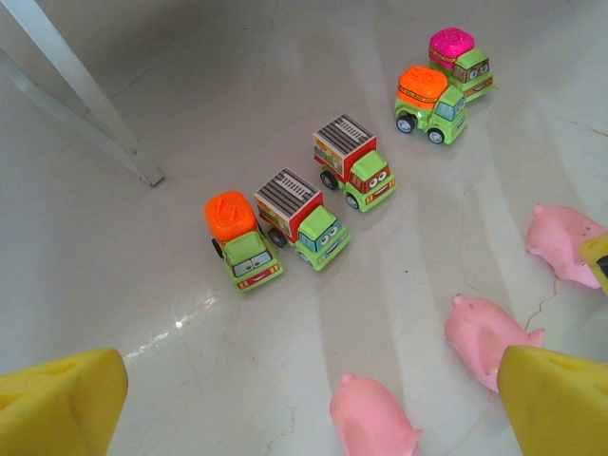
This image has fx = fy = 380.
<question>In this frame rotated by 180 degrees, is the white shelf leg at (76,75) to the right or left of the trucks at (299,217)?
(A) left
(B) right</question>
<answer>B</answer>
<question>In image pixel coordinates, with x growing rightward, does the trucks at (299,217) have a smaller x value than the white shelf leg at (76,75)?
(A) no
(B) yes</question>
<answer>A</answer>
